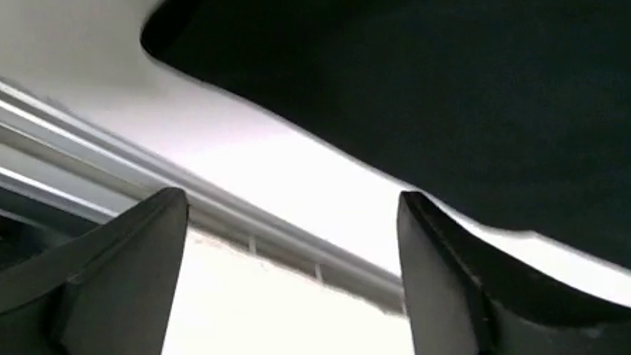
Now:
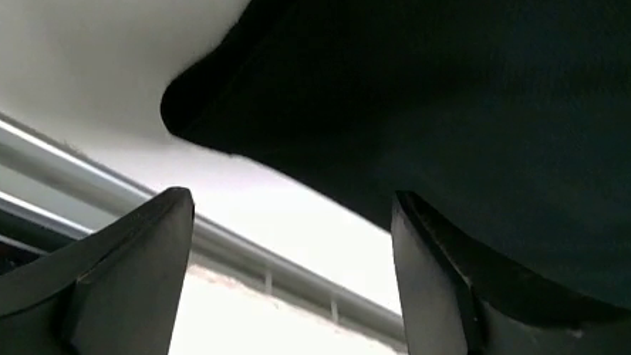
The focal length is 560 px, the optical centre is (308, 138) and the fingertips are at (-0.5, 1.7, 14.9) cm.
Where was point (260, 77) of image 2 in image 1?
[234, 4]
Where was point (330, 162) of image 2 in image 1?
[306, 96]
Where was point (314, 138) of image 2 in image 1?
[290, 69]
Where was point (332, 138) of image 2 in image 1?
[306, 67]
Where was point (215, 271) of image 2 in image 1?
[200, 234]
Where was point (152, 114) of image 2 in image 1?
[132, 54]
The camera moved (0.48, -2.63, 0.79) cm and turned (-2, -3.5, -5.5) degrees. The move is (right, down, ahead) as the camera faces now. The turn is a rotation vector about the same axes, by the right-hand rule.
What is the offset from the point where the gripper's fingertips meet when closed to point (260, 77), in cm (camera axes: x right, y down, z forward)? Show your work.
Match in image 1: (234, 4)
Lens distortion: small
Without the rotation = (234, 4) rotated by (2, 3.5, 5.5) degrees = (282, -21)
Shift in y = -21 - 77 = -98 px
Pixels from centre = -21 - 138 = -159 px
Depth = (focal length * move down - pixels from centre * move ahead) / shift = (560 * (-2.63) - (-159) * 0.79) / (-98) = (-1472.8 - (-125.61)) / (-98) = -1347.19 / (-98) = 13.7 cm
Right of the camera = (x - centre x) * depth / focal length = (260 - 308) * 13.7 / 560 = -1.2 cm
Down from the camera = (y - centre y) * depth / focal length = (77 - 138) * 13.7 / 560 = -1.5 cm
Offset = (right, down, depth) - fingertips = (-1.2, -1.5, 13.7) - (-0.5, 1.7, 14.9) = (-0.7, -3.2, -1.2) cm
Would closing now pinch that exact spot? no
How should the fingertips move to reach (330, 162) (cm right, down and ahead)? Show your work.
Match in image 1: (306, 96)
Lens distortion: small
Without the rotation = (306, 96) rotated by (2, 3.5, 5.5) degrees = (345, 78)
Shift in y = 78 - 162 = -84 px
Pixels from centre = 78 - 138 = -60 px
Depth = (focal length * move down - pixels from centre * move ahead) / shift = (560 * (-2.63) - (-60) * 0.79) / (-84) = (-1472.8 - (-47.4)) / (-84) = -1425.4 / (-84) = 17.0 cm
Right of the camera = (x - centre x) * depth / focal length = (330 - 308) * 17.0 / 560 = 0.7 cm
Down from the camera = (y - centre y) * depth / focal length = (162 - 138) * 17.0 / 560 = 0.7 cm
Offset = (right, down, depth) - fingertips = (0.7, 0.7, 17.0) - (-0.5, 1.7, 14.9) = (1.2, -1.0, 2.1) cm
Would closing now pinch that exact spot? no
